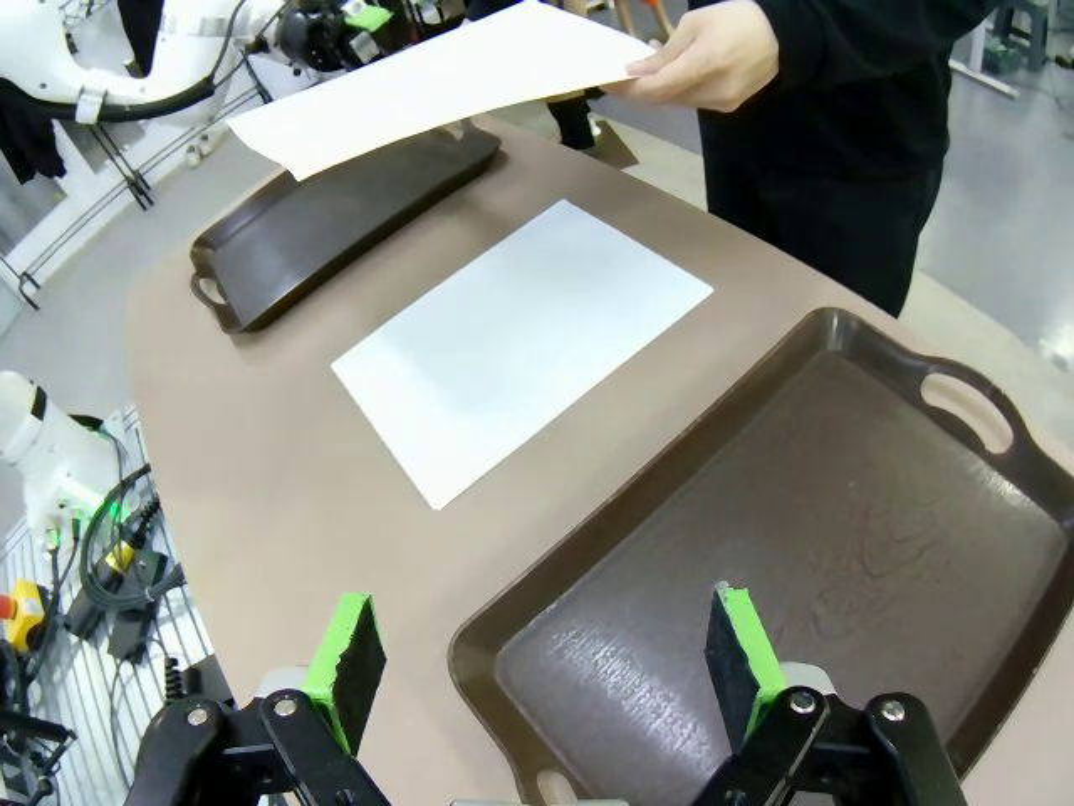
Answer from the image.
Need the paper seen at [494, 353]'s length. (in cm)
29.4 cm
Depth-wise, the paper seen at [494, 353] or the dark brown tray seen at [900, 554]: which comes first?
The dark brown tray
